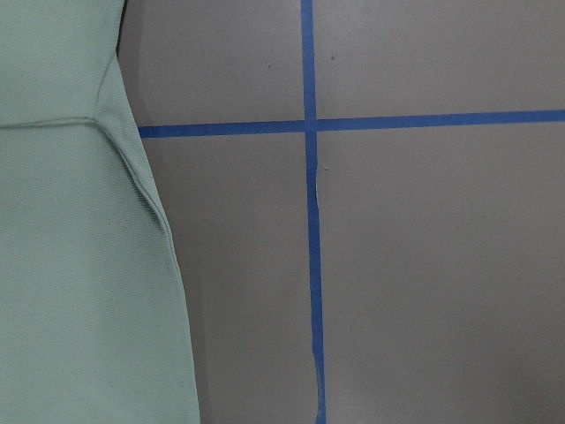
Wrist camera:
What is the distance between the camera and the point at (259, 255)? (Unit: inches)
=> 13.8 in
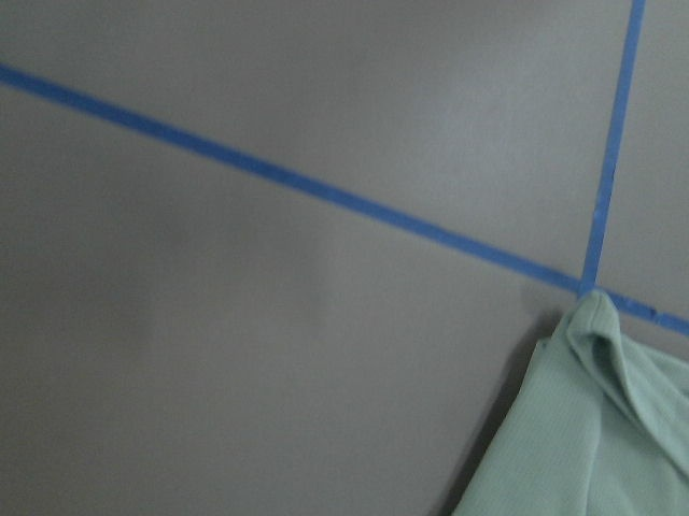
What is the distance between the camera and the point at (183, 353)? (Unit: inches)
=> 9.6 in
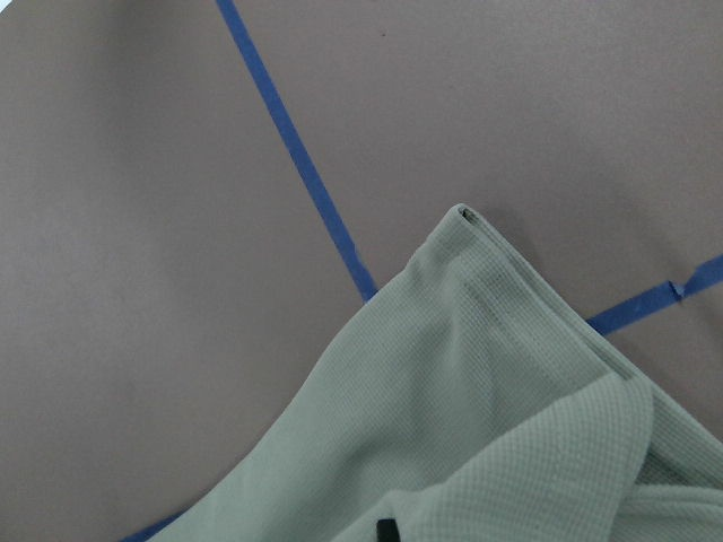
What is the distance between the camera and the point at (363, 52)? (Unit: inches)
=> 11.4 in
